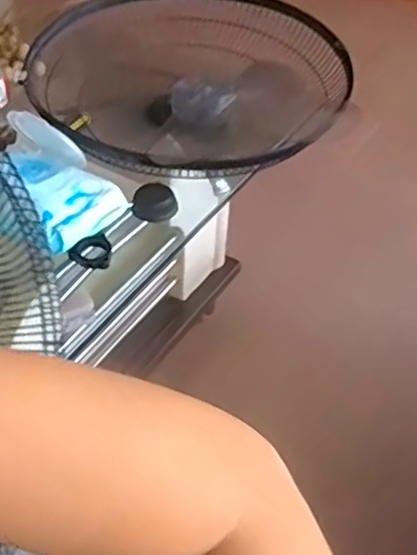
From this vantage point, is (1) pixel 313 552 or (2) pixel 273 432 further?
(2) pixel 273 432

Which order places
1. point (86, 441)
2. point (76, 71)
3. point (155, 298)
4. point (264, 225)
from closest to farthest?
point (86, 441) → point (76, 71) → point (155, 298) → point (264, 225)

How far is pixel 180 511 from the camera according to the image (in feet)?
0.585

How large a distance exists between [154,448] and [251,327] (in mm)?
1545

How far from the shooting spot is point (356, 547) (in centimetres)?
126.1

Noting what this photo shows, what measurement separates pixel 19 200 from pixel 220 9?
1.649ft

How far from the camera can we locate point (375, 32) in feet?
7.653

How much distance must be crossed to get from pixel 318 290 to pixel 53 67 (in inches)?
38.36

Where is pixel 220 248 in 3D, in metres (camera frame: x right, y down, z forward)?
(0.022, -0.053, 1.210)

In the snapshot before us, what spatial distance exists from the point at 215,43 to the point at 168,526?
904mm

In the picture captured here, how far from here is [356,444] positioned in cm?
142.9

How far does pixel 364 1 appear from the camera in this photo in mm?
2480

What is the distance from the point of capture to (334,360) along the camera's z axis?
1.571 m

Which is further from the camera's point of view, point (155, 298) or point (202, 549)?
point (155, 298)

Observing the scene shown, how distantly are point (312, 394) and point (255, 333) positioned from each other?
0.252 metres

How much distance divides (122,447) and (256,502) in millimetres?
48

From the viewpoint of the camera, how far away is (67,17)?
0.973 meters

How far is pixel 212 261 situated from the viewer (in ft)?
3.956

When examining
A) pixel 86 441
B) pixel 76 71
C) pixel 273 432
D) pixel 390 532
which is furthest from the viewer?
pixel 273 432

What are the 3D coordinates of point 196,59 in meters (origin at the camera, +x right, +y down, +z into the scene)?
(-0.020, -0.325, 0.966)

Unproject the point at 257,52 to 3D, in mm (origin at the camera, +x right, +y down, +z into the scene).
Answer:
(71, -332, 962)

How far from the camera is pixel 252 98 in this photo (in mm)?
938

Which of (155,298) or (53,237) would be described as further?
(155,298)
